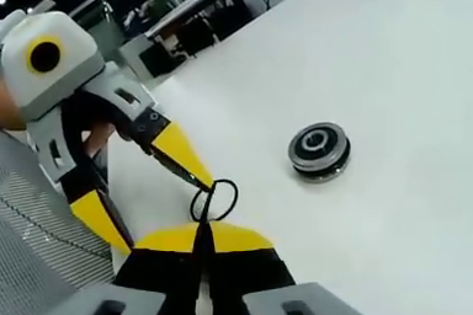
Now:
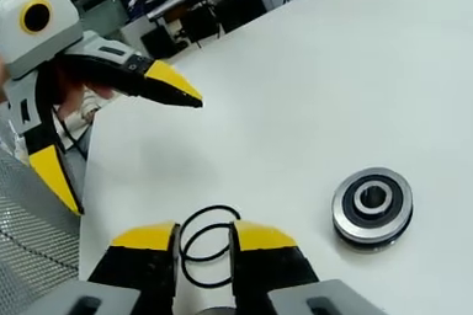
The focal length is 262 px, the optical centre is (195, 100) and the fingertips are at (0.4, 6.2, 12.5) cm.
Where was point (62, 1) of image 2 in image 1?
[71, 36]
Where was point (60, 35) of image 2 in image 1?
[74, 71]
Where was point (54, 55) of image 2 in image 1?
[73, 92]
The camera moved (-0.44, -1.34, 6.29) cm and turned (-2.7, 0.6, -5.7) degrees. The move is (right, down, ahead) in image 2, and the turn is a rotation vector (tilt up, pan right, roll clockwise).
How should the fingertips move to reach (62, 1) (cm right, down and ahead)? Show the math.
In image 1: (71, 36)
Lens distortion: too large to triangulate
Estimated depth ~ 18.1 cm
Right of the camera ~ -10.8 cm
Down from the camera ~ -8.0 cm
Offset = (right, down, depth) - fingertips = (-10.8, -8.0, 18.1) - (0.4, 6.2, 12.5) = (-11.2, -14.2, 5.6) cm
Between the fingers? no
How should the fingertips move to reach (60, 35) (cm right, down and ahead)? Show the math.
In image 1: (74, 71)
Lens distortion: too large to triangulate
Estimated depth ~ 19.1 cm
Right of the camera ~ -11.1 cm
Down from the camera ~ -5.4 cm
Offset = (right, down, depth) - fingertips = (-11.1, -5.4, 19.1) - (0.4, 6.2, 12.5) = (-11.5, -11.6, 6.6) cm
Between the fingers? no
